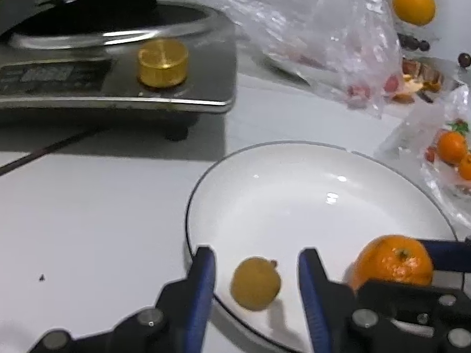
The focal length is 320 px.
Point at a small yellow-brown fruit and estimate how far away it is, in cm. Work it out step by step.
Position in the image: (256, 282)
Edge pixels: (232, 278), (280, 290)
Size in pixels = √((280 - 232)² + (290 - 278)²) = 49 px
Physical size ≈ 2.4 cm
Distance from the camera = focal length × physical size / size in pixels = 320 × 2.4 / 49 = 15.7 cm
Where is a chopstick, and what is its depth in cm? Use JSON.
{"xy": [10, 167], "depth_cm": 22.5}
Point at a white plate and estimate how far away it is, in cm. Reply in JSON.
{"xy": [277, 199], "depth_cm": 23.0}
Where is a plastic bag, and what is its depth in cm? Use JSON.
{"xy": [321, 21], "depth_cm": 37.4}
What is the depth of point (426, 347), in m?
0.066
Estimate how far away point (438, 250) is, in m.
0.158
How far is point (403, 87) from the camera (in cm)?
45.3
